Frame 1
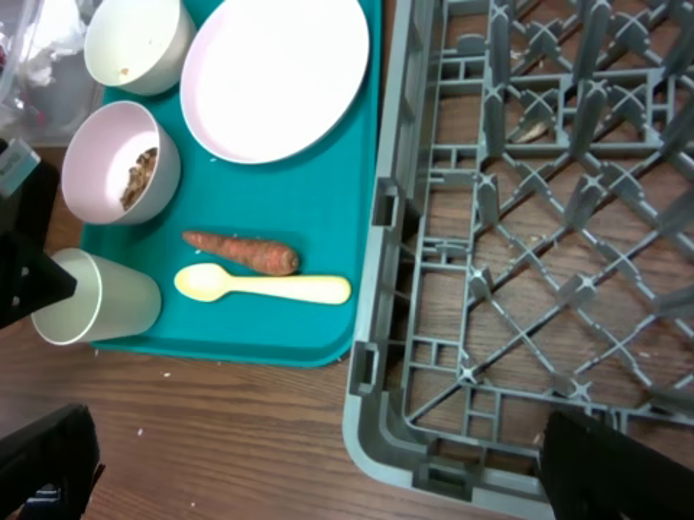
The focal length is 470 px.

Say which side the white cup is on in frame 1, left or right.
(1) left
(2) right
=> 1
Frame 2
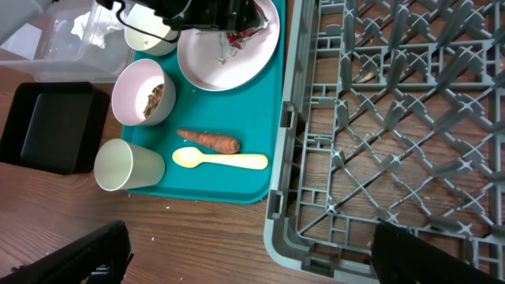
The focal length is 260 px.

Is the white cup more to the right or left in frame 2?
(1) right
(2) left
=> 2
